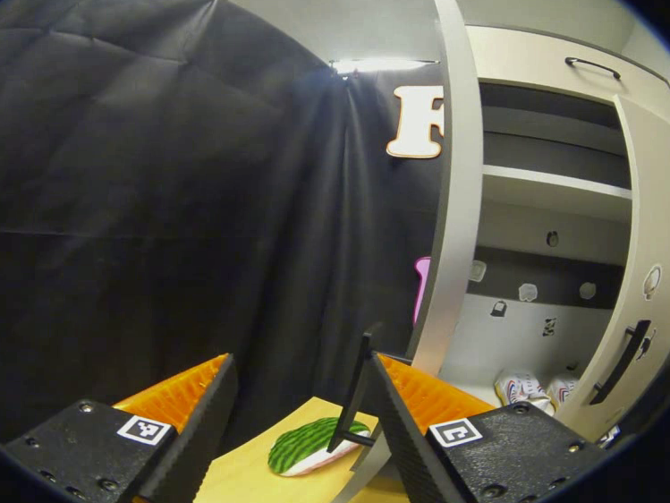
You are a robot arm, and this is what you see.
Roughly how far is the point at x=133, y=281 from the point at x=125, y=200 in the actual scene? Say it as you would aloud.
Six inches.

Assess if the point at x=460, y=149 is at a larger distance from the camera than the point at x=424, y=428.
Yep.

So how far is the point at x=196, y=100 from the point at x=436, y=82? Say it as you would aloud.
Thirty inches.

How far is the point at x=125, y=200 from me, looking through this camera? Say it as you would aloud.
Fifteen inches.

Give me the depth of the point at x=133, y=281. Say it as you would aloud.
Sixteen inches.

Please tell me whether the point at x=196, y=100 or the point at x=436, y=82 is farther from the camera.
The point at x=436, y=82.

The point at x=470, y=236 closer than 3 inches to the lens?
Nope.

